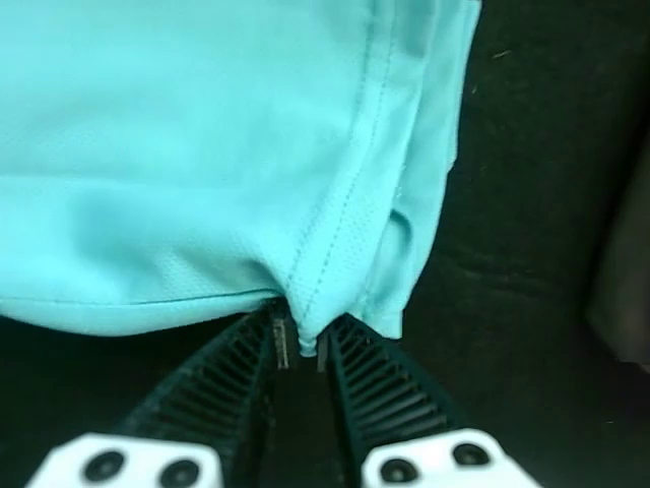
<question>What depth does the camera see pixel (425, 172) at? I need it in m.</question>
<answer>0.153 m.</answer>
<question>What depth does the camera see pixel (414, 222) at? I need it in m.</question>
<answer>0.153 m.</answer>
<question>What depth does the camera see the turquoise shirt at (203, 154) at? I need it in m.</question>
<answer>0.153 m.</answer>
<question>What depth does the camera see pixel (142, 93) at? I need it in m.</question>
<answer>0.149 m.</answer>
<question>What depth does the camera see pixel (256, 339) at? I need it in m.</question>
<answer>0.116 m.</answer>
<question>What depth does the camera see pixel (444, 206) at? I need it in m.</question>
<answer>0.176 m.</answer>
